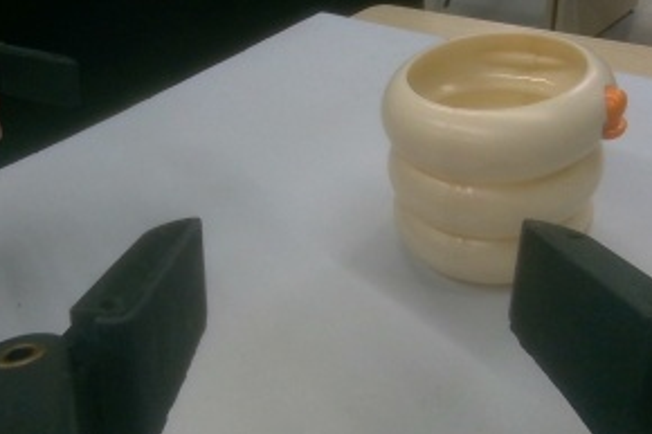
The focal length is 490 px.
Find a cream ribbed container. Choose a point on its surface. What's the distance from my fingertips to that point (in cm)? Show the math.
Where the fingertips would meet: at (352, 244), depth ≈ 11.2 cm
Cream ribbed container: at (522, 86), depth ≈ 26.4 cm
Ahead = object depth - fingertip depth = 26.4 - 11.2 = 15.2 cm
Right of the fingertips ≈ 10.4 cm
Down from the fingertips ≈ -7.6 cm
Distance = √(ahead² + right² + down²) = √(15.2² + 10.4² + (-7.6)²) = 19.9 cm
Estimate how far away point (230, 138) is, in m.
0.419
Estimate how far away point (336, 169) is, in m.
0.350
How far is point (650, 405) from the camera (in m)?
0.068
